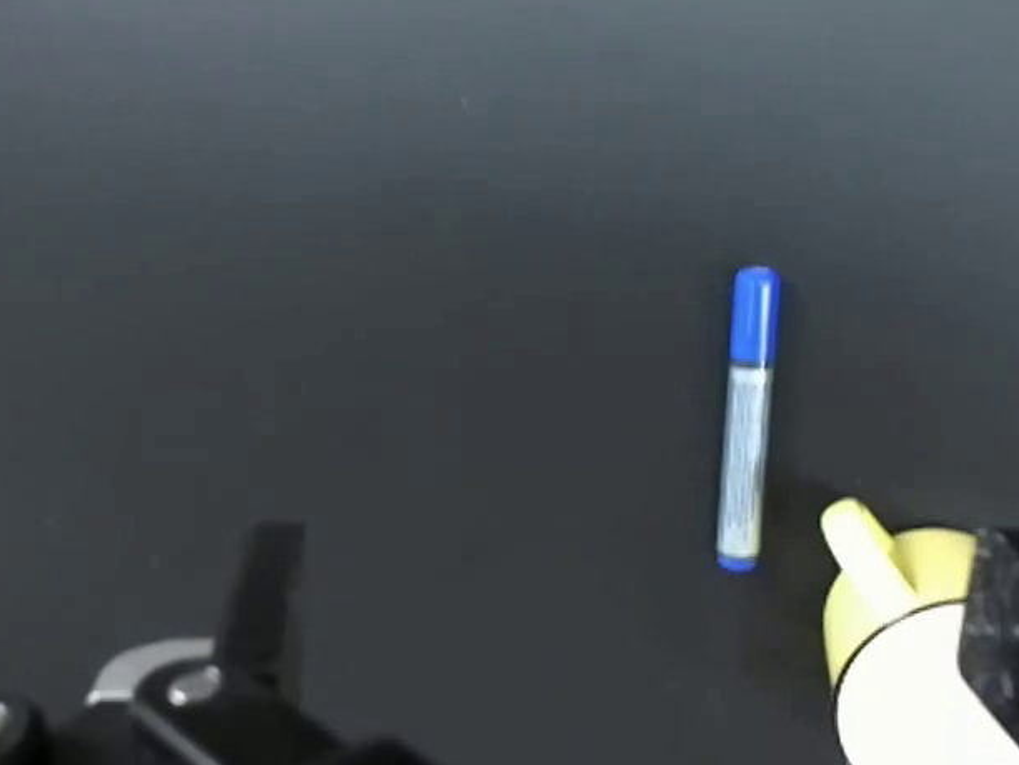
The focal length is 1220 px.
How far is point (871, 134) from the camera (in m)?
0.475
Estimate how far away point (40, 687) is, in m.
0.638
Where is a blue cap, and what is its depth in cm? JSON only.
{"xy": [751, 340], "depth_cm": 49.5}
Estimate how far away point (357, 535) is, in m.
0.573
